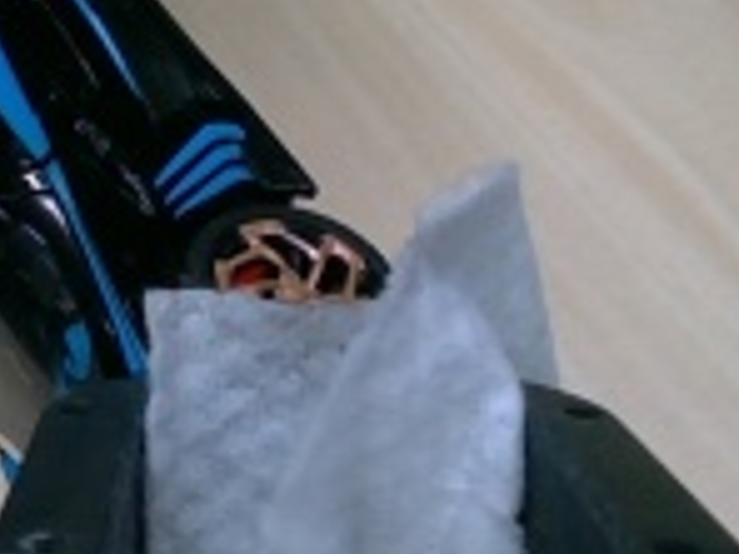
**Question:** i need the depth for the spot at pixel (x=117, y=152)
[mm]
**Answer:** 130 mm.

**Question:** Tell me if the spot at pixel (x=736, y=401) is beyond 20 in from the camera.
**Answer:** No.

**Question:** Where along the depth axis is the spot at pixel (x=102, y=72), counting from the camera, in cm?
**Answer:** 13.4 cm.

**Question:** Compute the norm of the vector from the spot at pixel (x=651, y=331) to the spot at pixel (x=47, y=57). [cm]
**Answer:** 10.5 cm.

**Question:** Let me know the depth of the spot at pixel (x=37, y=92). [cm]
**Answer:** 13.2 cm.

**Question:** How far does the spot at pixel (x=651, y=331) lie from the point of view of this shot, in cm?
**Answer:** 18.4 cm.

